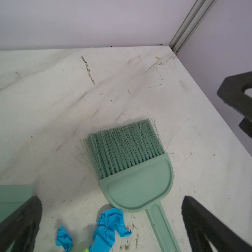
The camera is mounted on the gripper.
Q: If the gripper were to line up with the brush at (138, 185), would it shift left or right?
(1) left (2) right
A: (2) right
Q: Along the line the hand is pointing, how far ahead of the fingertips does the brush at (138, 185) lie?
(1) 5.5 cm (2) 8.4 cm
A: (2) 8.4 cm
